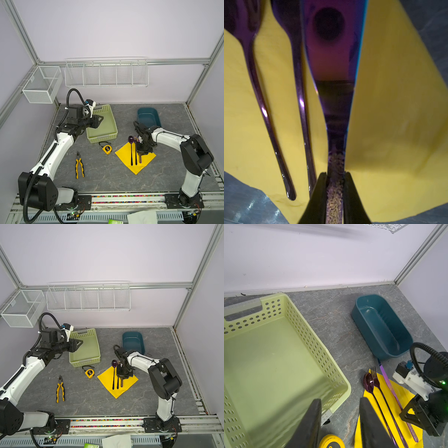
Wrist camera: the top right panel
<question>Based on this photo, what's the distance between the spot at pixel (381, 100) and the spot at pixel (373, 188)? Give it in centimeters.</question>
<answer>Straight line: 8.2 cm.</answer>
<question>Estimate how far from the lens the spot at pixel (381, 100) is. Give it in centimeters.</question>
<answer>About 7.2 cm from the camera.</answer>
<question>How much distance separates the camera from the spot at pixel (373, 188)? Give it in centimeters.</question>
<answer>About 11.4 cm.</answer>
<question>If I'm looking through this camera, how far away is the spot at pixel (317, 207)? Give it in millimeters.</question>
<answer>The camera is 63 mm from the spot at pixel (317, 207).</answer>
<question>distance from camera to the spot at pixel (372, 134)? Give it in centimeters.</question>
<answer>That's 8.6 cm.</answer>
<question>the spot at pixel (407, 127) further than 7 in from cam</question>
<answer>no</answer>
